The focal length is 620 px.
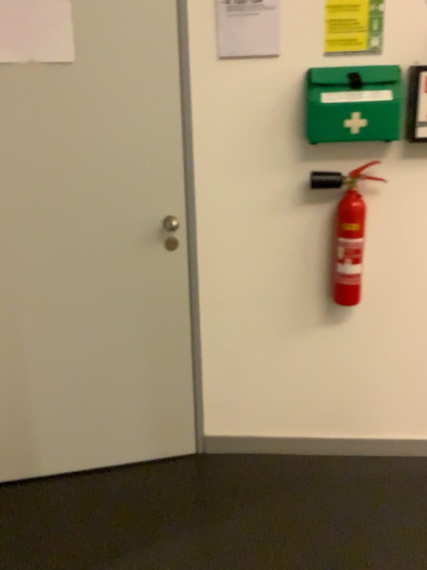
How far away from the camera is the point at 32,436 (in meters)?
2.57

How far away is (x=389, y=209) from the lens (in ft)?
7.47

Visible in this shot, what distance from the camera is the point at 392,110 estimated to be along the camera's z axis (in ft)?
6.85

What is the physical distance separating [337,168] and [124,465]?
1480 mm

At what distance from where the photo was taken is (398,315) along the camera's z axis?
241cm

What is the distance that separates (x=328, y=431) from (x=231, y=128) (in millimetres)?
1305

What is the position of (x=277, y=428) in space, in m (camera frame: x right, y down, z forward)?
(0.27, 0.60, 2.64)

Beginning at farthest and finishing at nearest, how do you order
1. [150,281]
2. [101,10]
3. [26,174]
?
[150,281] > [26,174] > [101,10]

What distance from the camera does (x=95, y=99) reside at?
217 centimetres

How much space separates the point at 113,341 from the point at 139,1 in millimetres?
1272

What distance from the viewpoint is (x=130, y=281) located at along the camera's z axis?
241 centimetres

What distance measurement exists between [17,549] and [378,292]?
5.16 feet

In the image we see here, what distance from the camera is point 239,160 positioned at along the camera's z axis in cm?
226

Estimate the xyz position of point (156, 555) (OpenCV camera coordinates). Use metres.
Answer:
(-0.19, 0.89, 2.13)

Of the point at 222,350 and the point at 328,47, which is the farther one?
the point at 222,350

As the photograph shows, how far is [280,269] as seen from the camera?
7.87 feet

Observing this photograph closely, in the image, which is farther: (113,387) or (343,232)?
(113,387)

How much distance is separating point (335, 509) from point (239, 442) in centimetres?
50

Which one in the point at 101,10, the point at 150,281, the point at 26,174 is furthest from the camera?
the point at 150,281

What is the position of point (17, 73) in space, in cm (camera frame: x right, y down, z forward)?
(-68, -73, 212)

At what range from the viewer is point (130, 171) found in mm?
2262

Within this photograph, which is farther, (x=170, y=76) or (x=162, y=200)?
(x=162, y=200)

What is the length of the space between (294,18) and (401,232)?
0.86 meters
